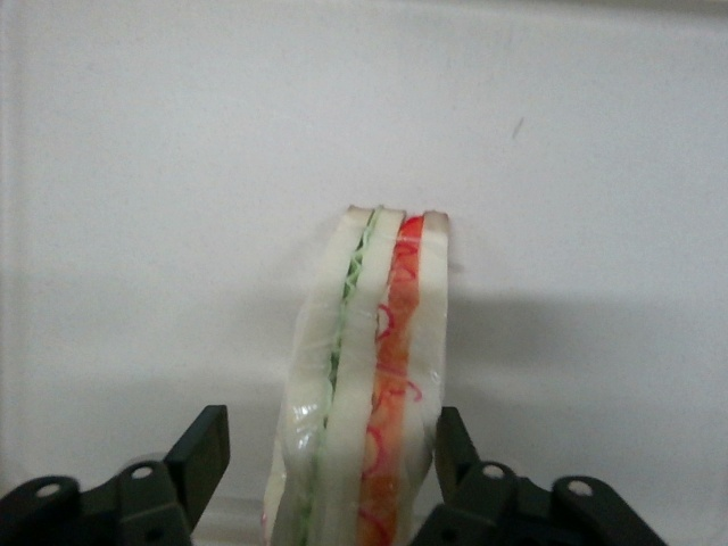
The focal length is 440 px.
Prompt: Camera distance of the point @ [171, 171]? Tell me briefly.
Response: Roughly 20.1 centimetres from the viewpoint.

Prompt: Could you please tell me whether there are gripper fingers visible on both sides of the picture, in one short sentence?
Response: Yes, there is a gripper finger on each side.

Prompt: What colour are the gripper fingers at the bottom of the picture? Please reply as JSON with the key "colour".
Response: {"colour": "black"}

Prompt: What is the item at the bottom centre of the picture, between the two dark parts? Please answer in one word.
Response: Sandwich

